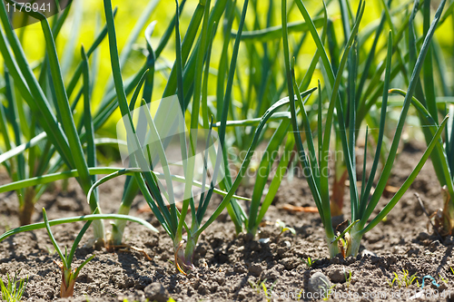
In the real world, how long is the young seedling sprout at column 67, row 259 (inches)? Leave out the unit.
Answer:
4
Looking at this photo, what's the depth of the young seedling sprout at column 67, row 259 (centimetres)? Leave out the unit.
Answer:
60
